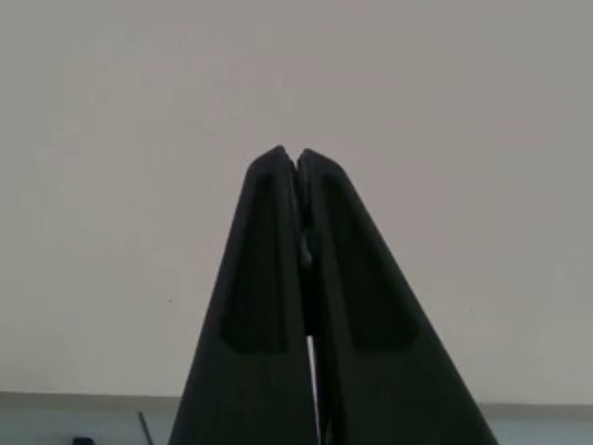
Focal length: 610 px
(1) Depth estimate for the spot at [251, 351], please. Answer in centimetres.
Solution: 7.4 cm from the camera.
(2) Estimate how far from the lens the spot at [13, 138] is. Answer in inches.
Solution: Its depth is about 14.8 in.
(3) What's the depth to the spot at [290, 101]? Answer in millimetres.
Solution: It's 408 mm away.
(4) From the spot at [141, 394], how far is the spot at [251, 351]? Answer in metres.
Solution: Straight line: 0.226 m.
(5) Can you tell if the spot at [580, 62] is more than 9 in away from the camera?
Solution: Yep
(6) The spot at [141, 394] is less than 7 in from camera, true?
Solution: Nope
